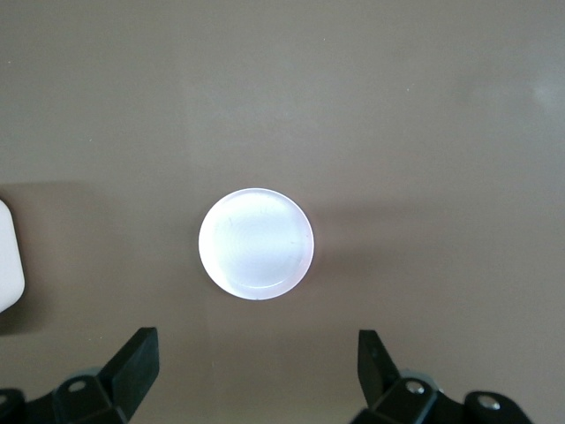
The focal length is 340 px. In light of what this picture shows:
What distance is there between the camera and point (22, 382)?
611mm

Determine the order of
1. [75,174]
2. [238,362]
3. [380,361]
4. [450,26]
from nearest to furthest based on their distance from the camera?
[380,361] < [450,26] < [75,174] < [238,362]

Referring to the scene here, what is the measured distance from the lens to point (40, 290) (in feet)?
1.915

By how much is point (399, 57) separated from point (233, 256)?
0.408 metres

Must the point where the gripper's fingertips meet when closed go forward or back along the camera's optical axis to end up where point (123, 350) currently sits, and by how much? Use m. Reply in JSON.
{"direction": "back", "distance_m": 0.038}

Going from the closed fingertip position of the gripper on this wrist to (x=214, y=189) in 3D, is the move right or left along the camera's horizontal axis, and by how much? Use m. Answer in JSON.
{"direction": "left", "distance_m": 0.102}

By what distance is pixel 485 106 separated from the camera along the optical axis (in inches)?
20.88

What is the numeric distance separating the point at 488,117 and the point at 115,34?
593 mm

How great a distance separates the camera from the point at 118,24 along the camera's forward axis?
1.688 feet

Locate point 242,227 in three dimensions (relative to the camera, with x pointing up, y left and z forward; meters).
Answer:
(-0.023, 0.070, 0.561)

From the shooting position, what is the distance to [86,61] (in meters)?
0.523

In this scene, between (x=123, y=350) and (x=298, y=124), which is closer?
(x=123, y=350)

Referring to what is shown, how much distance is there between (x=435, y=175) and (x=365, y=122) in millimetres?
143

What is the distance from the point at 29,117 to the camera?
1.762 ft

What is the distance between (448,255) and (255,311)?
0.340 meters

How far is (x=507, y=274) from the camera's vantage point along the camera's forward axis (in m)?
0.573

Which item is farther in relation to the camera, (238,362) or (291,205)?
(238,362)

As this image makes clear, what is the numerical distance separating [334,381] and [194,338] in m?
0.259

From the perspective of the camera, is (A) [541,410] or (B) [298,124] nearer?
(B) [298,124]

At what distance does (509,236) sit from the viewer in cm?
56.3

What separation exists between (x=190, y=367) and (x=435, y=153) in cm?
55.5

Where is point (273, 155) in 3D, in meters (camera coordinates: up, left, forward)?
(0.092, 0.018, 0.545)

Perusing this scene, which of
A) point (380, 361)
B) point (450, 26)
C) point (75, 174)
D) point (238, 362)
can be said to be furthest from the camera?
point (238, 362)

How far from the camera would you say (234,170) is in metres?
0.549

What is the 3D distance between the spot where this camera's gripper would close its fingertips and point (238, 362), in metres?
0.489

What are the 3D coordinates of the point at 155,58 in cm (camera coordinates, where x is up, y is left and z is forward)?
(23.8, 19.9, 52.2)

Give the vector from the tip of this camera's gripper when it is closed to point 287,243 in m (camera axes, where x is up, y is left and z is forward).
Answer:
(0.011, -0.015, 0.400)
